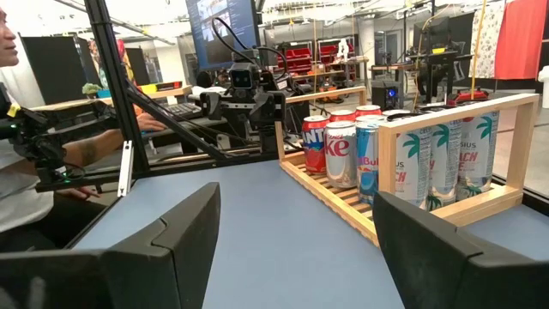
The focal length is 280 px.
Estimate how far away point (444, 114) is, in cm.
32.5
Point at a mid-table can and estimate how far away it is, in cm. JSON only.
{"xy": [366, 129], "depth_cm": 42.8}
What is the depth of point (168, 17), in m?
4.435
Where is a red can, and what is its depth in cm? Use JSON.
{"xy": [344, 115], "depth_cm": 55.3}
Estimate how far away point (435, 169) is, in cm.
39.1
